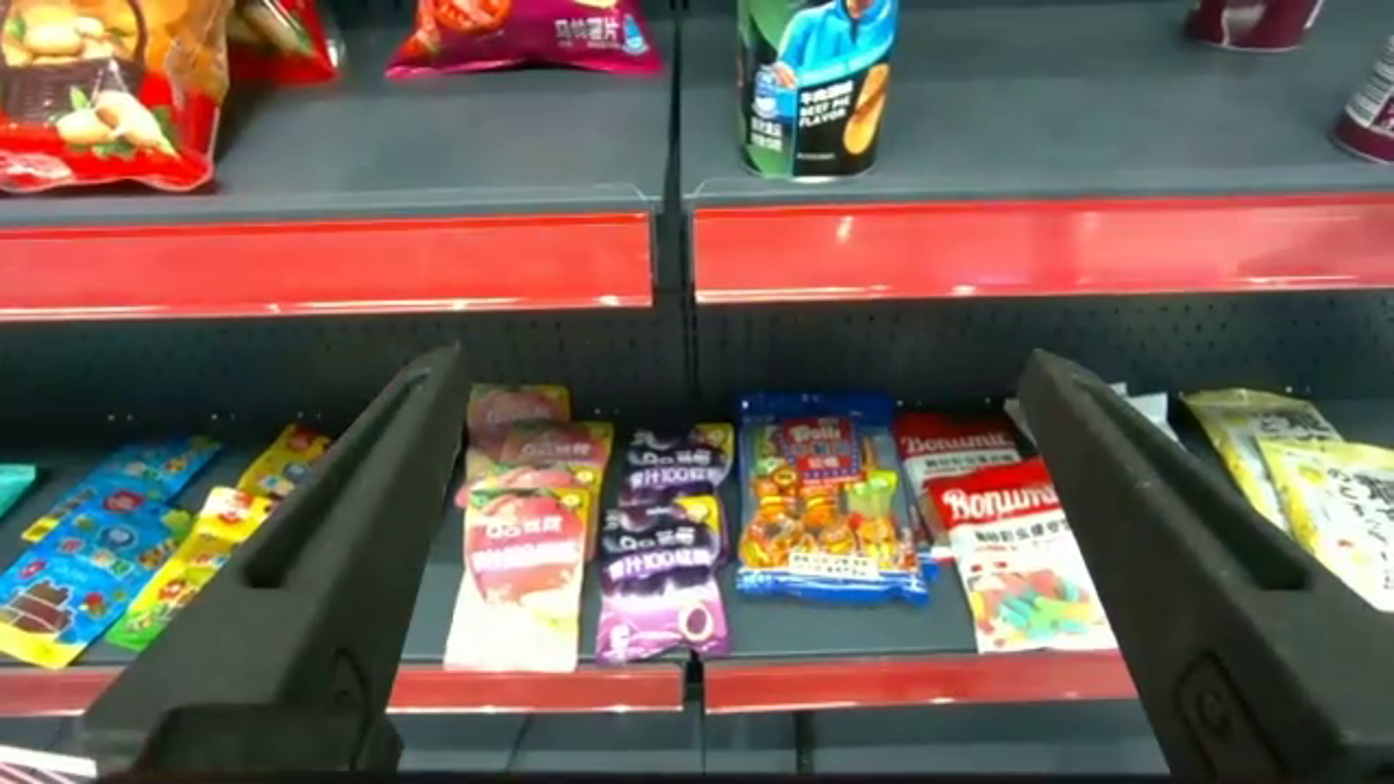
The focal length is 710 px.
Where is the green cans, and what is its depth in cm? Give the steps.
Location: (813, 99)
Edges: (741, 89), (887, 89)
Size in the image = 887 - 741 = 146 px
True size ≈ 6.2 cm
Distance from the camera = focal length * true size / size in the image = 710 * 6.2 / 146 = 30.2 cm
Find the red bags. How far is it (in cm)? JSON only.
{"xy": [99, 88], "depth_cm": 31.2}
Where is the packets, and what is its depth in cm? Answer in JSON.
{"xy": [828, 501], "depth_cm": 65.5}
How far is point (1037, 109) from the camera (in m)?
0.359
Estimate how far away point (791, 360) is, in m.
0.744
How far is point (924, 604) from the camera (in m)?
0.609
